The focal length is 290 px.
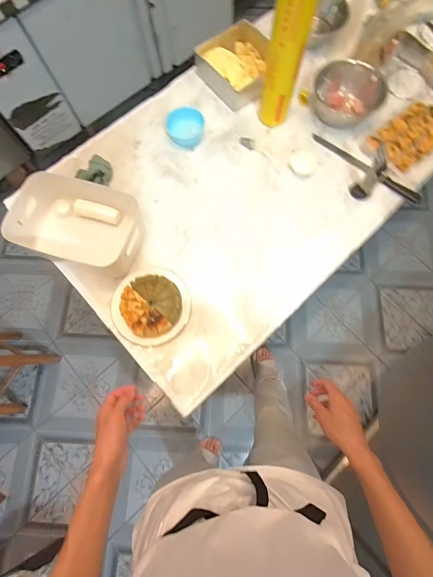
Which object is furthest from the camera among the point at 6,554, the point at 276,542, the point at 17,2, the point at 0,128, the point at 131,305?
the point at 0,128

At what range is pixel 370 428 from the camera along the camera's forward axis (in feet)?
4.495

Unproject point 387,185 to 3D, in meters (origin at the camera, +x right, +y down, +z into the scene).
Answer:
(0.493, -0.297, 0.831)

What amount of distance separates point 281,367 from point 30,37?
183.5cm

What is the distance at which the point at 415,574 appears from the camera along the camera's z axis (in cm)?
36.4

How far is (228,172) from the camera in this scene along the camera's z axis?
847 mm

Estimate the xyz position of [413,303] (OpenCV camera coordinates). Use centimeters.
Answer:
(105.1, 7.8, 154.3)

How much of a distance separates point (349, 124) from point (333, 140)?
0.214 ft

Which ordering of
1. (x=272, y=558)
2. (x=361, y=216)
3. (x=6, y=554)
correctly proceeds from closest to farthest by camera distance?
1. (x=272, y=558)
2. (x=361, y=216)
3. (x=6, y=554)

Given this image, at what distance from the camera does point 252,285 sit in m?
0.760

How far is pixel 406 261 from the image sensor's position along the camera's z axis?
1601 millimetres

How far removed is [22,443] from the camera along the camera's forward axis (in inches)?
53.72

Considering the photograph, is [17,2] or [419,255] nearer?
[17,2]

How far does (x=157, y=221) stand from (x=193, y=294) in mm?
240

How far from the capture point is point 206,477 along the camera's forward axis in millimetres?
528

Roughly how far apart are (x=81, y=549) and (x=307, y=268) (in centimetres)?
70.1

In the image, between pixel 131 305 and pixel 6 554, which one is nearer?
pixel 131 305

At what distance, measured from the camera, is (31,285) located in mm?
1570

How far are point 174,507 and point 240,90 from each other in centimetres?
104.4

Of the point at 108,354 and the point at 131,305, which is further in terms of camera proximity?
the point at 108,354

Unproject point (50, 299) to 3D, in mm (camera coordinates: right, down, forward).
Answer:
(-885, 57, 1538)

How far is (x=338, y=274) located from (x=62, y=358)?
59.64 inches

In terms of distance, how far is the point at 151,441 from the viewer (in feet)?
4.485
